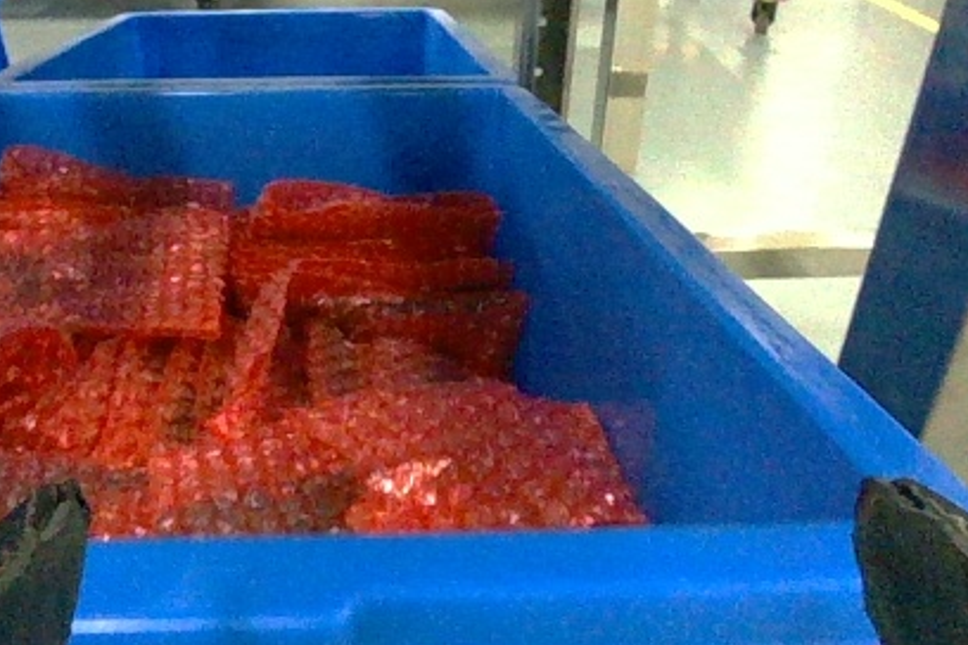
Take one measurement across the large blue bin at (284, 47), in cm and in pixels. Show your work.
Actual size ≈ 34.5 cm
Edges: (65, 47), (480, 47)
Apparent size = 480 - 65 = 415 px
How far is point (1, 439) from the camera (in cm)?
35.1
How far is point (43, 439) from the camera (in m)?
0.348
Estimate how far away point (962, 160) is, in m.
0.262
